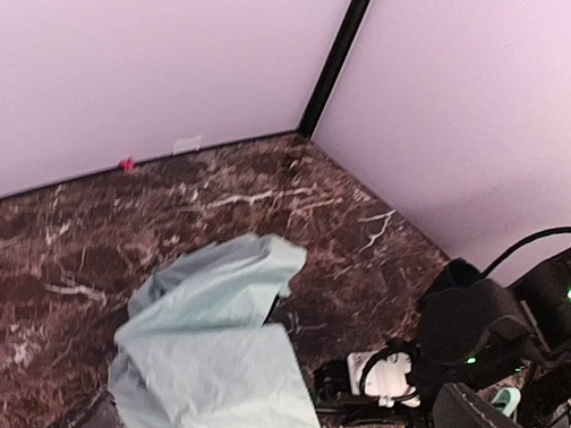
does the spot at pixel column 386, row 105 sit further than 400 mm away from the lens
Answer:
yep
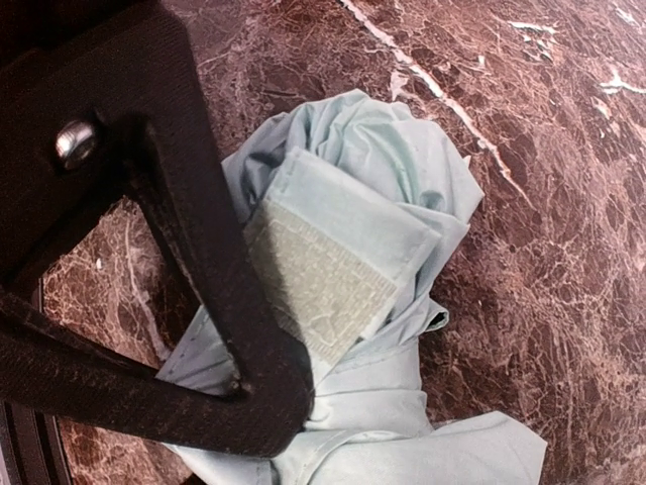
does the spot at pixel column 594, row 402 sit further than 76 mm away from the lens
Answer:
yep
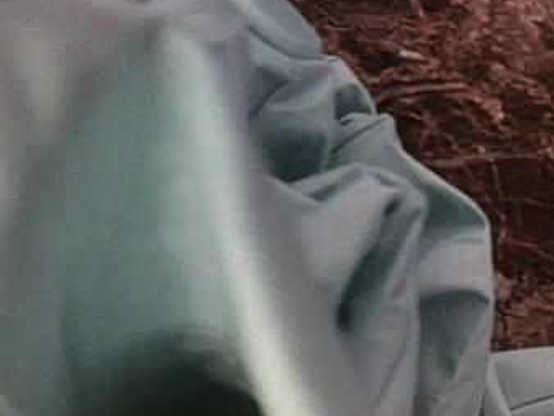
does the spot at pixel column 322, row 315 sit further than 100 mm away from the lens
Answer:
nope
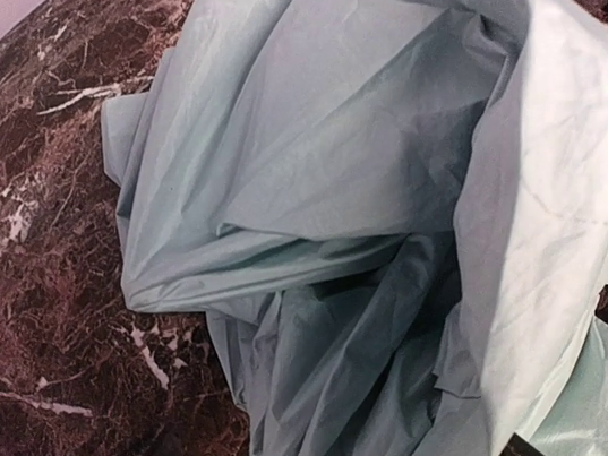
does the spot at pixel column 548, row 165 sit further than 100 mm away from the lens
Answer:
nope
